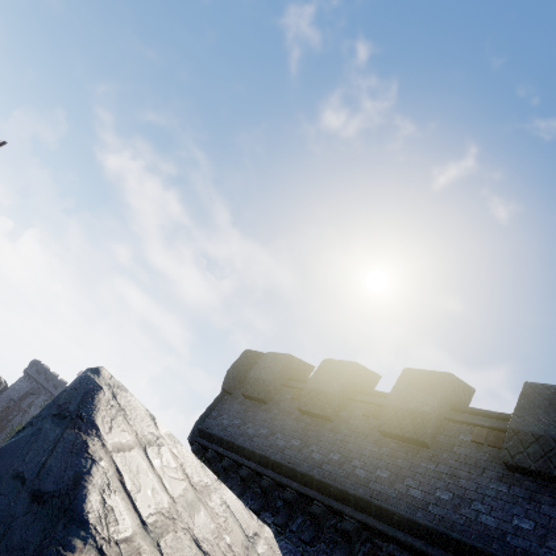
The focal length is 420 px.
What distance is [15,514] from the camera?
1101 millimetres

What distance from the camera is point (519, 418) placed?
25.8 feet

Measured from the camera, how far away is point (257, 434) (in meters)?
12.9

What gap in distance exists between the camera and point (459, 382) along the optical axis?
9957mm

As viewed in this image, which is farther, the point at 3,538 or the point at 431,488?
the point at 431,488

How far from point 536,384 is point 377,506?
4.17 m

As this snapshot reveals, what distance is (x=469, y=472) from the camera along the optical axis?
8149 millimetres

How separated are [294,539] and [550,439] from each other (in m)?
6.10

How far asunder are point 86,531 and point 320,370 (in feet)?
39.9

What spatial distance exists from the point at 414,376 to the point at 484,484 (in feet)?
9.87

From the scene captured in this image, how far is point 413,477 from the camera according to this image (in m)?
8.78

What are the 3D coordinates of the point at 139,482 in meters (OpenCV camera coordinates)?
(-0.42, 0.63, 1.31)

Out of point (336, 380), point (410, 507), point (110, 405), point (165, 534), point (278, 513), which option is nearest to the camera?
point (165, 534)

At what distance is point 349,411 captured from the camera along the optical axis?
449 inches

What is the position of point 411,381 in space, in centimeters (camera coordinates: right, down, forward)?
(337, 260, 1027)

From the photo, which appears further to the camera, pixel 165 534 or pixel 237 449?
pixel 237 449

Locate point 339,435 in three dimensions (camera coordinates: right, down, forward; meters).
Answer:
(1.65, 4.16, 10.94)

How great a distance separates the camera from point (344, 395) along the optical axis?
11.7m

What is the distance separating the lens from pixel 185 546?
127 cm

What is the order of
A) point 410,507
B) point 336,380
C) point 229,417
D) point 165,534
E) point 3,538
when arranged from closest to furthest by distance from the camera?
point 3,538 < point 165,534 < point 410,507 < point 336,380 < point 229,417

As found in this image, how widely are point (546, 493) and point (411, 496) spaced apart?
8.22 feet

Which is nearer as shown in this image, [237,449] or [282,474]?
[282,474]

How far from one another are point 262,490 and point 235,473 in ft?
5.63
